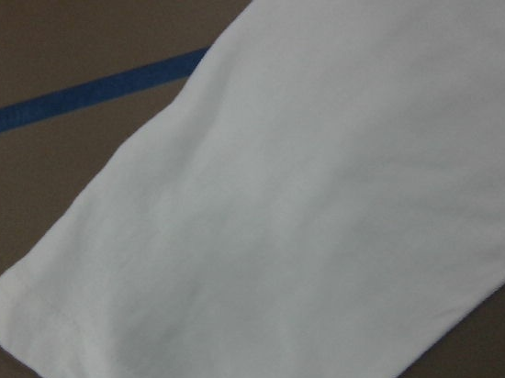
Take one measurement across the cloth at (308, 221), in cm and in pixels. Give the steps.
True span: about 13.7 cm
Endpoints: (175, 99), (437, 339)
Span in the image = sqrt((437 - 175)^2 + (339 - 99)^2) = 355 px
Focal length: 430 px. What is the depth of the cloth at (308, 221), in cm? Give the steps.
Distance from the camera = focal length * true span / span in the image = 430 * 13.7 / 355 = 16.6 cm
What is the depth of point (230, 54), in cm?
17.4
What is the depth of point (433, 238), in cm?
16.6
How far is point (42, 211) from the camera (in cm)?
16.4
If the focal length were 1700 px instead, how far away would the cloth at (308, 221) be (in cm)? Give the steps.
Distance from the camera = focal length * true span / span in the image = 1700 * 13.7 / 355 = 65.6 cm
